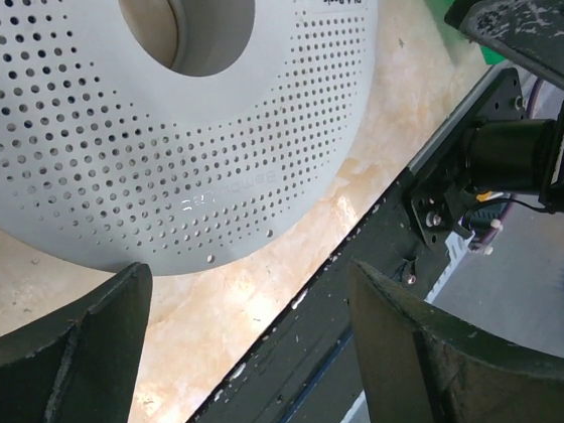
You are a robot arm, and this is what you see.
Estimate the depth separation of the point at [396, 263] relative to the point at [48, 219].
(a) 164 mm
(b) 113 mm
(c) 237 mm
c

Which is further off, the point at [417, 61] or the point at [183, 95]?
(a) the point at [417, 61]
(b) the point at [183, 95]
a

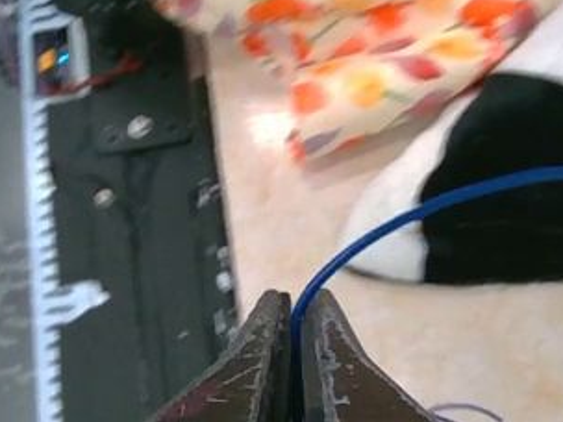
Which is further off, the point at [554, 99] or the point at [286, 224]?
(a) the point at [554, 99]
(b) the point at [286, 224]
b

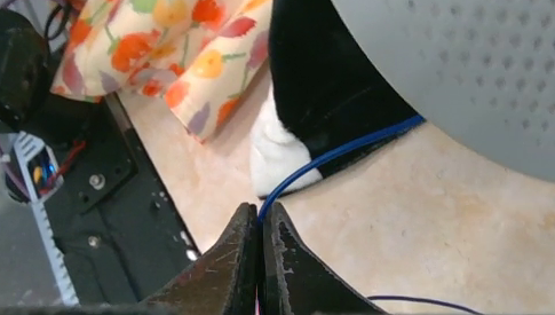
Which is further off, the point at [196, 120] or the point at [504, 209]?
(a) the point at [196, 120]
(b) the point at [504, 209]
a

